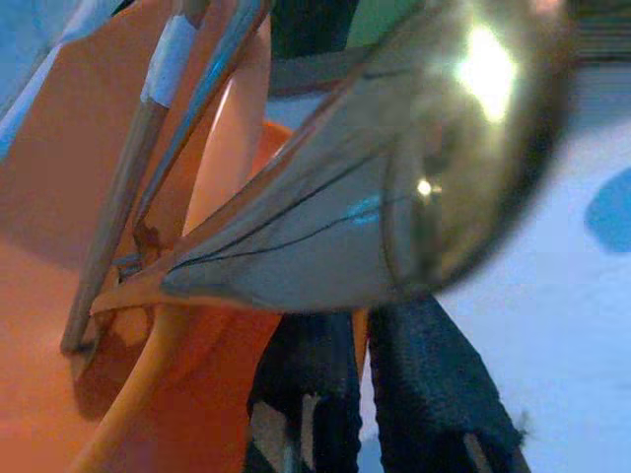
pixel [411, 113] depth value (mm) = 74
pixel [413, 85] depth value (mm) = 75
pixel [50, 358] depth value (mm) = 159
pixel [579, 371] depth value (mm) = 109
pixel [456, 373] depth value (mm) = 61
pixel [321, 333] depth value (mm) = 69
